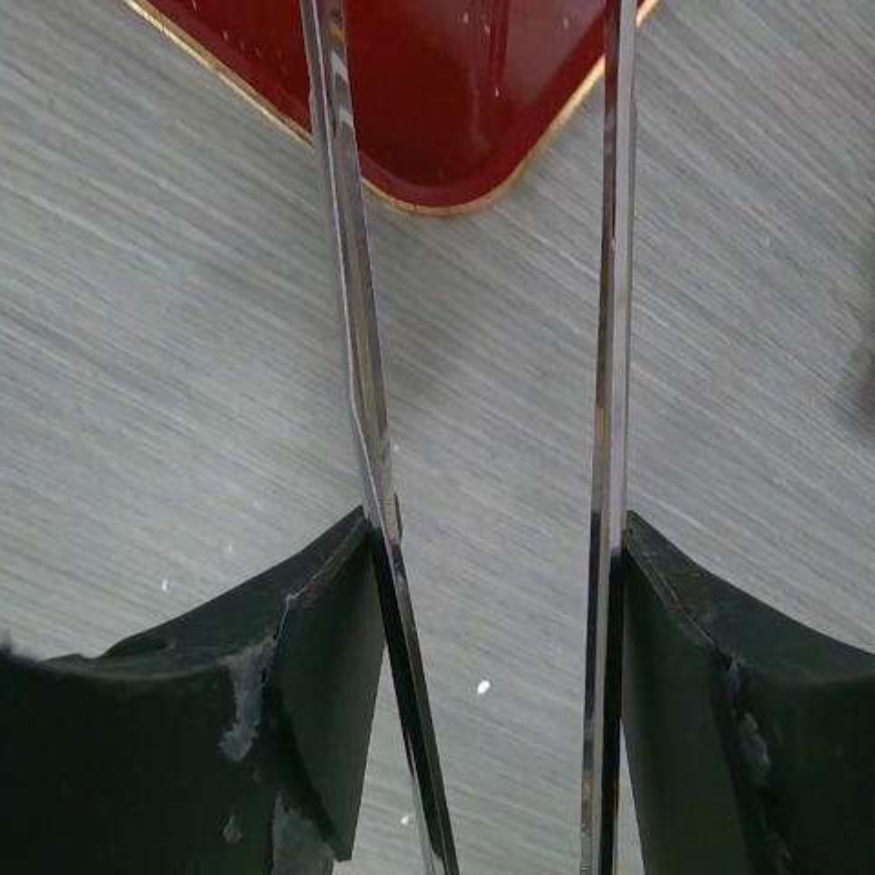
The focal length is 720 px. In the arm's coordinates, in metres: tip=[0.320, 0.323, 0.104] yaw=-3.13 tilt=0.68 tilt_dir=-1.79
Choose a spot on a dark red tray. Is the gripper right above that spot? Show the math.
Dark red tray: at (465, 82)
Going straight down, the gripper lands at: (455, 435)
Gap right in the image ≈ 0.003 m
Gap up in the image ≈ 0.105 m
Image right, in the arm's axes = (cos(yaw), sin(yaw)) = (cos(-3.13), sin(-3.13)) = (-1.000, -0.012)
Image up, in the arm's axes = (-sin(yaw), cos(yaw)) = (0.012, -1.000)
Move = gap right × image right + gap up × image up = 0.003 × (-1.000, -0.012) + 0.105 × (0.012, -1.000) = (-0.002, -0.105) m
New position = tip + move = (0.320, 0.323) + (-0.002, -0.105) = (0.318, 0.218) m
Distance to move = √((-0.002)² + (-0.105)²) = 0.105 m
Lined up (within 0.02 m)? 0.105 ≥ 0.02, so no
